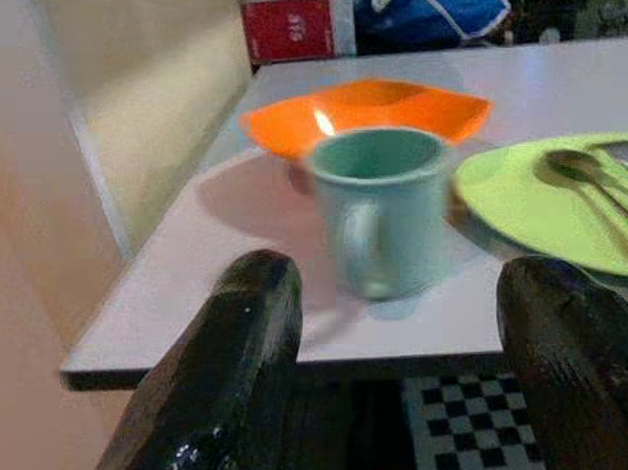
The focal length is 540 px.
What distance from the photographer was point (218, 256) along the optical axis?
377mm

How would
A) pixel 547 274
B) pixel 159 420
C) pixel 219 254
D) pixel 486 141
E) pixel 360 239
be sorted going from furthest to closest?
pixel 486 141, pixel 219 254, pixel 360 239, pixel 547 274, pixel 159 420

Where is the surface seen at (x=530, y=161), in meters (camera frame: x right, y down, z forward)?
(0.180, -0.061, 0.434)

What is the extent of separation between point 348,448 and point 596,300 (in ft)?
3.272

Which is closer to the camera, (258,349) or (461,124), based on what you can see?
(258,349)

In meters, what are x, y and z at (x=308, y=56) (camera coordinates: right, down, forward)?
(-0.008, -0.298, 0.898)

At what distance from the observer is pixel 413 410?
804 mm

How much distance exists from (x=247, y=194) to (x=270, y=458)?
0.390 meters

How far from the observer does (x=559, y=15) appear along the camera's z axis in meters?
1.044

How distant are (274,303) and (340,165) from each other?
0.258 meters

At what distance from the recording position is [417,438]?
0.762 metres

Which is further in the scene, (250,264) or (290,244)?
(290,244)

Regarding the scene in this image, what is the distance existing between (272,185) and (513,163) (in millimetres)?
204

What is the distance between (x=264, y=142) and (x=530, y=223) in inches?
7.94

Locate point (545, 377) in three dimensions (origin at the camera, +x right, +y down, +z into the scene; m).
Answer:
(0.035, 0.021, 0.078)

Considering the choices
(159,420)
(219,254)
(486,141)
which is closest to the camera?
(159,420)

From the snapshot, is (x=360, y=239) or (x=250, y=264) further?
(x=360, y=239)

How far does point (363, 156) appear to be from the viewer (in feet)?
1.101

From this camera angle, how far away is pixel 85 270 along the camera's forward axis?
0.467 m

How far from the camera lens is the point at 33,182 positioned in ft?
1.393

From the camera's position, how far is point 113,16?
45.4 cm

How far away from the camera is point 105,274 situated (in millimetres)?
466

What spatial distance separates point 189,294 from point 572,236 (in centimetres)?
24.9
